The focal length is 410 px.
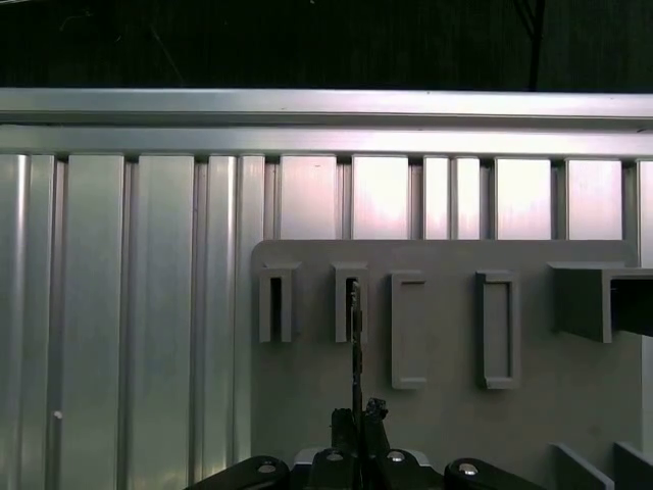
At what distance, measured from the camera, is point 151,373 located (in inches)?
8.61

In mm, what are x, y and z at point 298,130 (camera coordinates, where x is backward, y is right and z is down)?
(-222, -14, -66)

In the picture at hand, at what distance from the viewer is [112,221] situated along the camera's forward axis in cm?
22.1

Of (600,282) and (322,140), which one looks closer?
(600,282)

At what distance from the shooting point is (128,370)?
219 mm

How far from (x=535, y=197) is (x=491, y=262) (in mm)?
46

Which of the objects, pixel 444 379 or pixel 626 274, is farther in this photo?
pixel 444 379

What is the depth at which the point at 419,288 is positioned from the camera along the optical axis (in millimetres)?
207

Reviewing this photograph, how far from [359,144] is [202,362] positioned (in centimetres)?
14.7

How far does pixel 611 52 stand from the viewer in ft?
3.351

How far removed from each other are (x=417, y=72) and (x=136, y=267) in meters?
0.980

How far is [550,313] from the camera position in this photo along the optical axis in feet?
0.702

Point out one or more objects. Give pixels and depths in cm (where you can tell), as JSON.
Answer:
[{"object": "ram", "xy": [354, 348]}, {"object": "fixture", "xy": [448, 409], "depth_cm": 21.2}, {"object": "tabletop", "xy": [134, 307], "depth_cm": 22.0}]

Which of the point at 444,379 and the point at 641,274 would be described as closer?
the point at 641,274

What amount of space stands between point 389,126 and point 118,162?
5.93 inches

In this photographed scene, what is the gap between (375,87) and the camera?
3.350ft

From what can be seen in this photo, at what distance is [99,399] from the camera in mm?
218

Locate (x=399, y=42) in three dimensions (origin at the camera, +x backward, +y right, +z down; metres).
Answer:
(-1.022, 0.190, -0.529)
